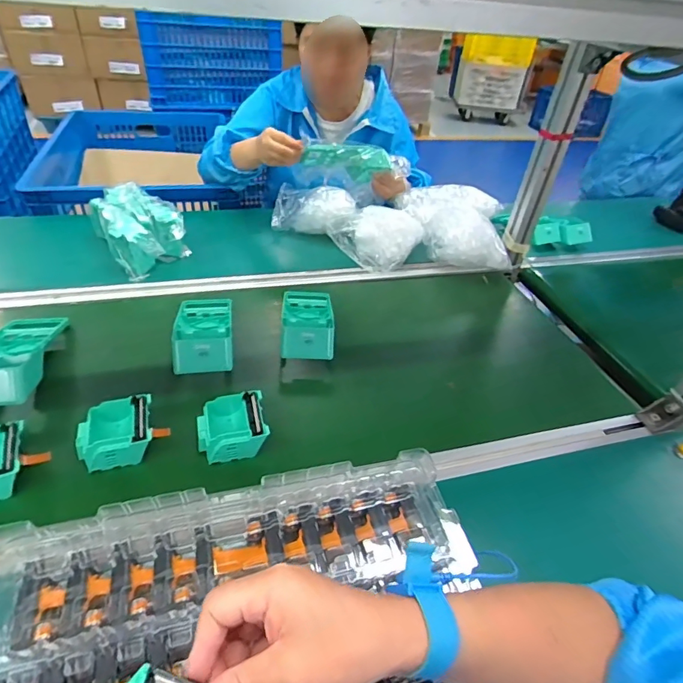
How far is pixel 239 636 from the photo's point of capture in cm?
27.9

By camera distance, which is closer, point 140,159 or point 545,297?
point 545,297

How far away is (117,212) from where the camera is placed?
82.2cm

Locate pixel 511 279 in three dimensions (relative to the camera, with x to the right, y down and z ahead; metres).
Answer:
(0.392, -0.142, 1.031)

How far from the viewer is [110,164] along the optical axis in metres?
1.369

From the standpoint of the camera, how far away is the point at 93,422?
533mm

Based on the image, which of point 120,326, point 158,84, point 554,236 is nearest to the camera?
point 120,326

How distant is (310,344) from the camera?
66.8 cm

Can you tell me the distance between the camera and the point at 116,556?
38.1 cm

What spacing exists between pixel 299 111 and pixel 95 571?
1.093m

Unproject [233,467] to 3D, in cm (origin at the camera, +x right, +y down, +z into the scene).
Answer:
(-13.5, 15.8, 55.9)

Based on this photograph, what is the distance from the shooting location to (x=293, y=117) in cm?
113.0

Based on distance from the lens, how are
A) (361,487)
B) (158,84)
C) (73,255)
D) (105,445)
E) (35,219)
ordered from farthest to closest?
(158,84)
(35,219)
(73,255)
(105,445)
(361,487)

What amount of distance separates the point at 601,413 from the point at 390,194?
65.9 centimetres

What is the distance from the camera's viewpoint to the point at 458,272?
39.80 inches

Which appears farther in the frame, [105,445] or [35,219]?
[35,219]

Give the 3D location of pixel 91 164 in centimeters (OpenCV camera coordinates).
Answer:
(-80.5, -56.9, 144.2)

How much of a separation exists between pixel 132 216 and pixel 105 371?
341 mm

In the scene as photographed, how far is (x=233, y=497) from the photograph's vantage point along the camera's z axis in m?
0.409

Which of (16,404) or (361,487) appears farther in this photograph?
(16,404)

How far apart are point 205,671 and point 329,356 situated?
0.458 m

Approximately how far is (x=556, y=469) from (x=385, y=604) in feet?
1.368

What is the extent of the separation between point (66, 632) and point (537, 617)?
0.337m
